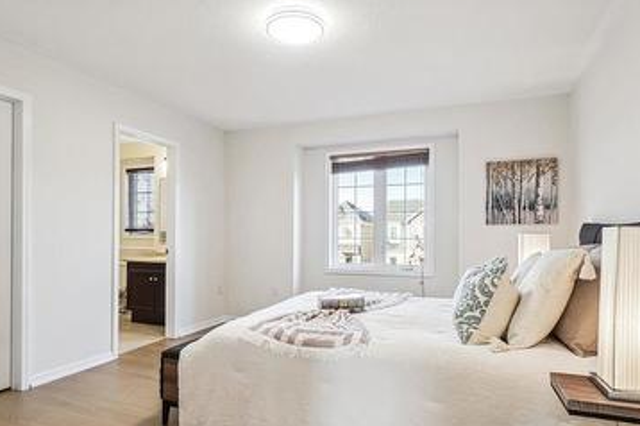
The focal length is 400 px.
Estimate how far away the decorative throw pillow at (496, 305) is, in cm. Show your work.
Opposite edges: (507, 274), (470, 344)
Physical size ≈ 37.5 cm
Size in the image = √((507 - 470)² + (344 - 274)²) = 79 px
Depth = focal length × physical size / size in the image = 400 × 37.5 / 79 = 189.9 cm
